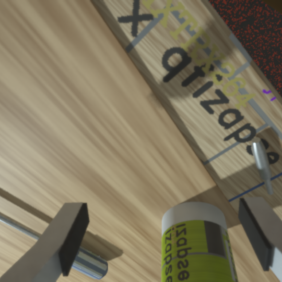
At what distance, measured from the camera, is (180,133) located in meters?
0.14

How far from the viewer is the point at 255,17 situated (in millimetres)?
659

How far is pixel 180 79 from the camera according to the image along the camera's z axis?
0.13 meters

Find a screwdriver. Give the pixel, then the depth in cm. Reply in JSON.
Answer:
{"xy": [83, 256], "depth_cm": 21.7}

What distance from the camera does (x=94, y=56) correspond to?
0.12m

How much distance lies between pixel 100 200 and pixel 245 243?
0.412ft

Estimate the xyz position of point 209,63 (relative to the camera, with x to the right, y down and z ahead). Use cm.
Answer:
(3.3, -3.7, 12.2)

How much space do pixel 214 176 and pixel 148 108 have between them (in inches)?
2.66

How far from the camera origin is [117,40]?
11.7 cm

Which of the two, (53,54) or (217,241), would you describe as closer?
(53,54)

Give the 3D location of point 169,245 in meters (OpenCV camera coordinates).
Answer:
(0.018, 0.067, 0.166)

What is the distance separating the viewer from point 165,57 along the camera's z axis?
0.399ft

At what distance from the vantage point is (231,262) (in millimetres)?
155

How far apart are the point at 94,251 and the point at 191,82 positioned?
175 mm

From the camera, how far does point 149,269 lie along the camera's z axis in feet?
0.81

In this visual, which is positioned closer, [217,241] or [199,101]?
[199,101]

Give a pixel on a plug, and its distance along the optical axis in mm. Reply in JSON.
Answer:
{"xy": [262, 163], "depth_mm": 149}

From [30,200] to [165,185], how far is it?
0.323 feet
